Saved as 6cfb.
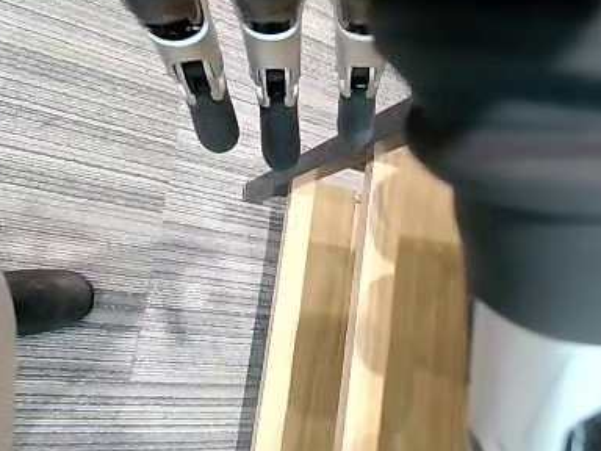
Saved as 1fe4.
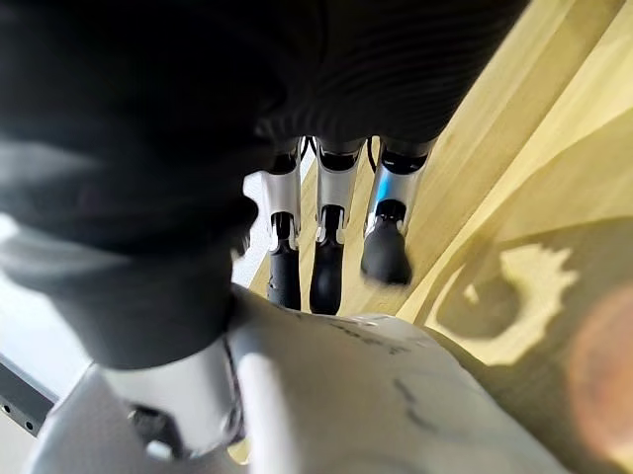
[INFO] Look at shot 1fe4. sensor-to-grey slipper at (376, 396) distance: 2.7 in.
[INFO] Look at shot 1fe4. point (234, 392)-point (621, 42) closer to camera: Point (234, 392).
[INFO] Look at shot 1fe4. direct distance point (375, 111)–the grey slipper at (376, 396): 2.5 in.
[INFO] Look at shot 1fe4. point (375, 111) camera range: 2.6 in.
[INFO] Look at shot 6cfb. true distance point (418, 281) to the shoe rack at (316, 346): 7.7 in.
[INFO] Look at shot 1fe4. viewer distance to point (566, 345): 2.2 in.
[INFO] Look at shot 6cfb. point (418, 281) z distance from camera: 14.2 in.
